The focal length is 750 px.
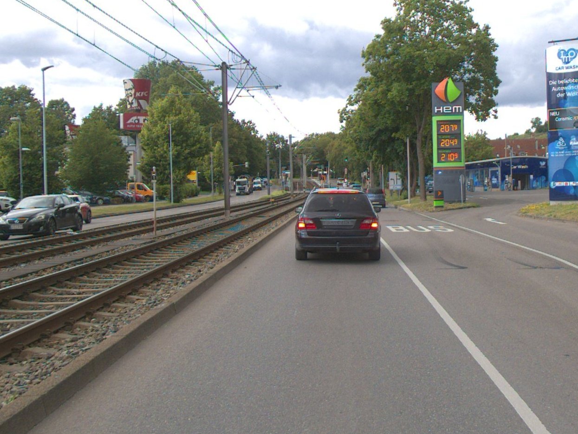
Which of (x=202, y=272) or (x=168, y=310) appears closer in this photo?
(x=168, y=310)

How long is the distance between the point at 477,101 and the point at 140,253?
4142 cm

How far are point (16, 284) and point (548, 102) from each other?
2943 centimetres

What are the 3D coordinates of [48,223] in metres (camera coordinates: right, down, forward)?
(-8.23, 0.20, 26.61)

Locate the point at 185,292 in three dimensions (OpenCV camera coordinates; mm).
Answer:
(-1382, 966, 10253)

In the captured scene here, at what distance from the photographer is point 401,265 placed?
1496 centimetres

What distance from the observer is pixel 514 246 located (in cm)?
1920

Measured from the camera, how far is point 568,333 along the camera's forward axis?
789 centimetres

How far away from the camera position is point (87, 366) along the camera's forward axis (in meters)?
6.13

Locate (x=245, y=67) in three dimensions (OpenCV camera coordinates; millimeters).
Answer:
(-2094, -6979, 36870)

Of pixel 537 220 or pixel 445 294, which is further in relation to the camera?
pixel 537 220

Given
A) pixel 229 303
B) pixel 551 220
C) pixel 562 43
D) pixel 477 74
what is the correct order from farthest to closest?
pixel 477 74
pixel 562 43
pixel 551 220
pixel 229 303

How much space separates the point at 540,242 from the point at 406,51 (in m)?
30.0

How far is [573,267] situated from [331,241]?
4751mm

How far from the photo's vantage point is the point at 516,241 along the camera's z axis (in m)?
20.7

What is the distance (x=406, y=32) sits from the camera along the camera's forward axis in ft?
160

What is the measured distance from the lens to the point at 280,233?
81.8 ft

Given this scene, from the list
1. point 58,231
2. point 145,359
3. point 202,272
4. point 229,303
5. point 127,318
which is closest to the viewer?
point 145,359

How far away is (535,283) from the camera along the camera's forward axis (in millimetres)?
11930

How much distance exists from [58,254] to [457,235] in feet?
40.3

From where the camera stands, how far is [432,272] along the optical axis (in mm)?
13704

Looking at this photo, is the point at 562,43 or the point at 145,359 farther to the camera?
the point at 562,43

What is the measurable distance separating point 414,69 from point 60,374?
151ft
